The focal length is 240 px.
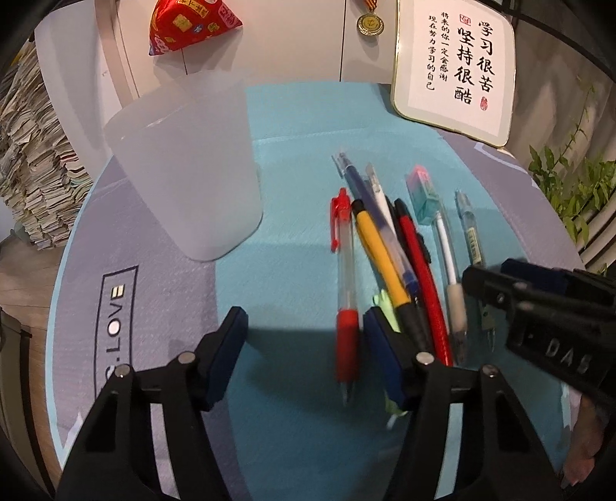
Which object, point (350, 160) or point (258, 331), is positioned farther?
point (350, 160)

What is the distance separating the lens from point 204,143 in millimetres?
83

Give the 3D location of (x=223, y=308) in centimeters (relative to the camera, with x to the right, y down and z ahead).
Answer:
(-4.9, 3.3, 12.6)

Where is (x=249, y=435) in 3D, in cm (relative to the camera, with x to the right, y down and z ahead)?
(-3.0, 9.1, 8.8)

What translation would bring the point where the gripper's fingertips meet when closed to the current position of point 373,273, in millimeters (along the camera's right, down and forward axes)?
(39, -22, 8)

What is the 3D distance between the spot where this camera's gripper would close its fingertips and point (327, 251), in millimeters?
41

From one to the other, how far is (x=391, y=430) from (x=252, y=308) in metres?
0.10

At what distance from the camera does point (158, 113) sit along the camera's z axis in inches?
3.80

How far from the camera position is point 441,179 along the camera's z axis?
0.623 feet

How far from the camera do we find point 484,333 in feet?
0.38

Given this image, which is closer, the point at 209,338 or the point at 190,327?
the point at 209,338

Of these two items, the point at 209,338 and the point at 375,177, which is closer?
the point at 209,338

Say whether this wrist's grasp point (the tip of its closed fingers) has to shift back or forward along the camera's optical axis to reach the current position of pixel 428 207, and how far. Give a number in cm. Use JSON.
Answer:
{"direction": "forward", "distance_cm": 2.0}

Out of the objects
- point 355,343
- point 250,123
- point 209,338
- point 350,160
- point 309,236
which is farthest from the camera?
point 250,123

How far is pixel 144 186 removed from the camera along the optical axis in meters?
0.09

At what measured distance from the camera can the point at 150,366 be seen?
10.3cm

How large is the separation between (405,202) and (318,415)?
15.7cm

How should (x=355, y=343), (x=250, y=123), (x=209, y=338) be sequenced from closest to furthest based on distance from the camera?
(x=209, y=338) < (x=355, y=343) < (x=250, y=123)

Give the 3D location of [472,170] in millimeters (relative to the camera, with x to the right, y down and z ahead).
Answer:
(179, -90, 204)

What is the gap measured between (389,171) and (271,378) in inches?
7.15

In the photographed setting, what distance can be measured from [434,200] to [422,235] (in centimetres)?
2.7

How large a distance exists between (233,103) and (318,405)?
0.14m

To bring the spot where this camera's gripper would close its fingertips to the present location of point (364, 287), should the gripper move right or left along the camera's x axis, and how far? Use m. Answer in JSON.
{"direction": "right", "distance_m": 0.032}

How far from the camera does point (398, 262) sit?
0.12m

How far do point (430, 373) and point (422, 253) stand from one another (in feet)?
0.29

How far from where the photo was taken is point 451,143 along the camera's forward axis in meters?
0.23

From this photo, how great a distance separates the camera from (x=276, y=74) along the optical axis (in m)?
0.45
